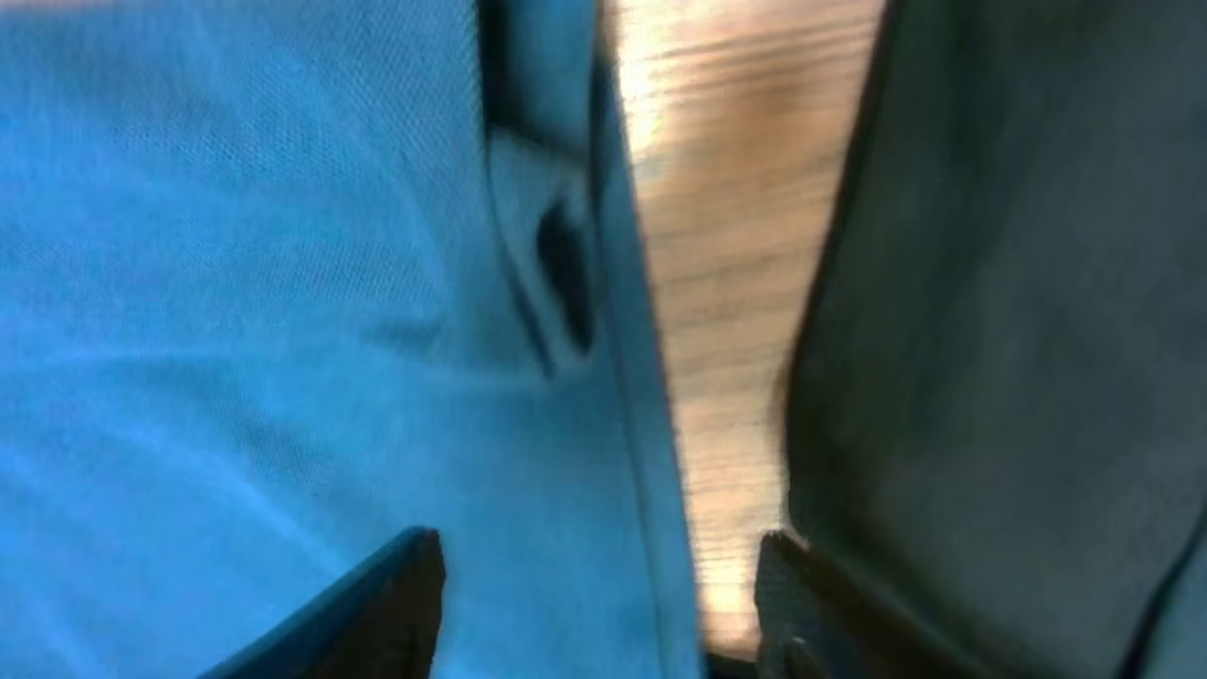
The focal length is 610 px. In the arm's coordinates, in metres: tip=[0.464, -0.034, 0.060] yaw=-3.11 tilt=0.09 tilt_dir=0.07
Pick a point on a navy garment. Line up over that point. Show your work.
Navy garment: at (329, 349)
Where the gripper would land: (621, 376)
Gap right in the picture ≈ -0.075 m
Gap up in the picture ≈ 0.002 m
Picture right, in the arm's axes = (cos(yaw), sin(yaw)) = (cos(-3.11), sin(-3.11)) = (-1.000, -0.032)
Picture up, in the arm's axes = (-sin(yaw), cos(yaw)) = (0.032, -1.000)
Move = gap right * picture right + gap up * picture up = -0.075 * (-1.000, -0.032) + 0.002 * (0.032, -1.000) = (0.075, 0.000) m
New position = tip + move = (0.464, -0.034) + (0.075, 0.000) = (0.539, -0.034) m
Distance to move = sqrt(0.075^2 + 0.000^2) = 0.075 m
Lined up already (within 0.02 m)? 0.075 >= 0.02, so no
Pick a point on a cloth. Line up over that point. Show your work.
Cloth: at (1000, 397)
Where the gripper would land: (621, 376)
Gap right in the picture ≈ 0.083 m
Gap up in the picture ≈ 0.004 m
Picture right, in the arm's axes = (cos(yaw), sin(yaw)) = (cos(-3.11), sin(-3.11)) = (-1.000, -0.032)
Picture up, in the arm's axes = (-sin(yaw), cos(yaw)) = (0.032, -1.000)
Move = gap right * picture right + gap up * picture up = 0.083 * (-1.000, -0.032) + 0.004 * (0.032, -1.000) = (-0.083, -0.007) m
New position = tip + move = (0.464, -0.034) + (-0.083, -0.007) = (0.381, -0.041) m
Distance to move = sqrt((-0.083)^2 + (-0.007)^2) = 0.083 m
Lined up already (within 0.02 m)? 0.083 >= 0.02, so no
